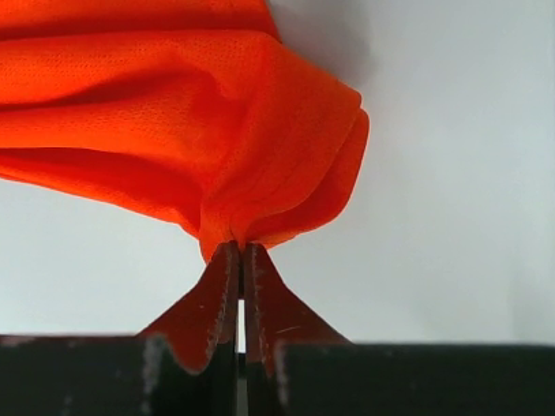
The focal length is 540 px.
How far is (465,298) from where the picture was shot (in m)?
0.24

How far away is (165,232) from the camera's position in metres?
0.26

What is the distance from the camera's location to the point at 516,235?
8.19 inches

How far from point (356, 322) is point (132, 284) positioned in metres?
0.13

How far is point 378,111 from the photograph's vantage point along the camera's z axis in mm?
178

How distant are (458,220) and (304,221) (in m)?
0.07

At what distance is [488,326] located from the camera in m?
0.26

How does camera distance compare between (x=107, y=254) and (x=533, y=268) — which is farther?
(x=107, y=254)

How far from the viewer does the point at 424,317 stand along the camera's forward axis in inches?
10.38

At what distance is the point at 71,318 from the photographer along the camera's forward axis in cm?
36.4

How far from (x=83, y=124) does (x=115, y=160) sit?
0.02m

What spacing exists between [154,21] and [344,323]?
184mm

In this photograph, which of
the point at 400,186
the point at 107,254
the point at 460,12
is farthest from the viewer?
the point at 107,254

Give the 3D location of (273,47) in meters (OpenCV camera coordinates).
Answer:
(-0.001, -0.049, 0.161)

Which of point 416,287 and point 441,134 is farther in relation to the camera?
point 416,287

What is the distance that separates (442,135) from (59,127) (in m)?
0.14

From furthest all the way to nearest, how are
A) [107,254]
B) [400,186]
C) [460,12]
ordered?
[107,254]
[400,186]
[460,12]

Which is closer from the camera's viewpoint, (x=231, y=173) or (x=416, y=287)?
(x=231, y=173)

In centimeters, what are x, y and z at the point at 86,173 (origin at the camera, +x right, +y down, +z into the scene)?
(-7.6, -1.4, 20.8)

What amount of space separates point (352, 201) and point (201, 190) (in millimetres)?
60

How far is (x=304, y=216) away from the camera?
17.1 cm

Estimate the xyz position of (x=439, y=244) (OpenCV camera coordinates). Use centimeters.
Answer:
(6.6, 1.5, 22.2)

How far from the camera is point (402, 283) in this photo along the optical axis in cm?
24.7
